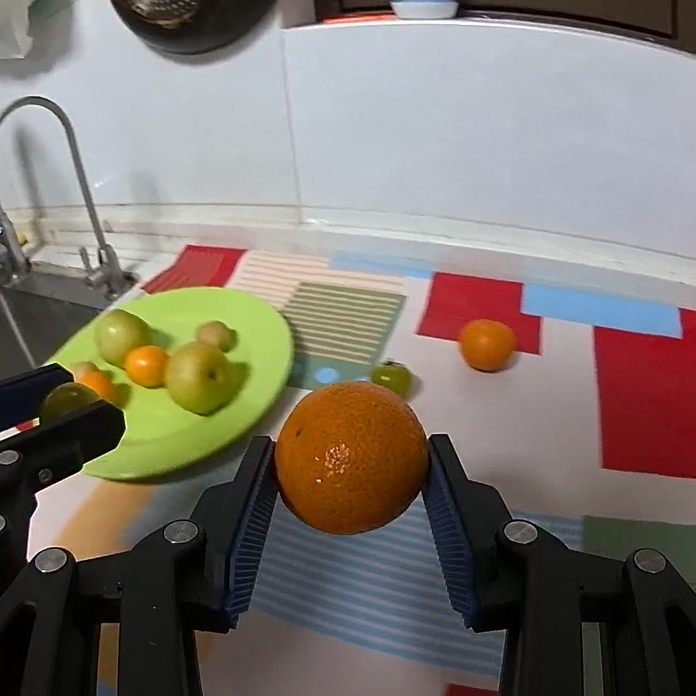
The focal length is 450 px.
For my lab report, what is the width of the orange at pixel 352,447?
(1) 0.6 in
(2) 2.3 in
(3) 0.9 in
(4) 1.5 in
(4)
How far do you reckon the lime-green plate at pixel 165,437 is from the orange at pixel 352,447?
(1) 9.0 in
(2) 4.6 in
(1)
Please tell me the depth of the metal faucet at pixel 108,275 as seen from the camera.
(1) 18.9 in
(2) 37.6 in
(1)
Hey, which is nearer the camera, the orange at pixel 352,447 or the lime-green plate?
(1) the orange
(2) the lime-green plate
(1)
